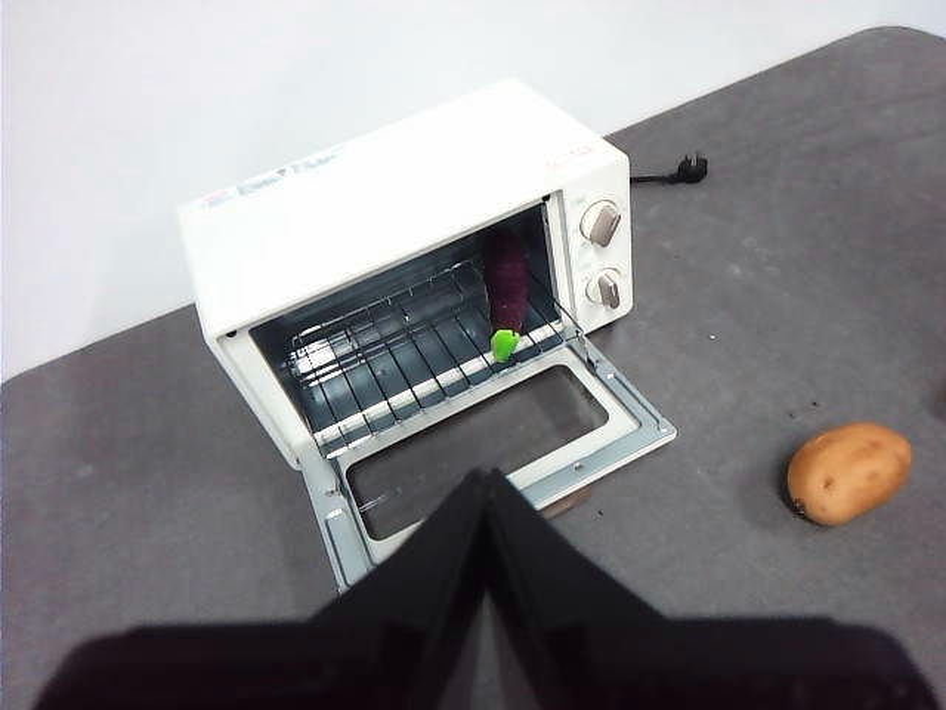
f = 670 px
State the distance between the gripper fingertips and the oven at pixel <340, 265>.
41.5 centimetres

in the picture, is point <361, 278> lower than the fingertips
no

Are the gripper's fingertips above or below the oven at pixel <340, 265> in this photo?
below

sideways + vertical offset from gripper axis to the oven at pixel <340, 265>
left by 11.0 centimetres, down by 4.3 centimetres

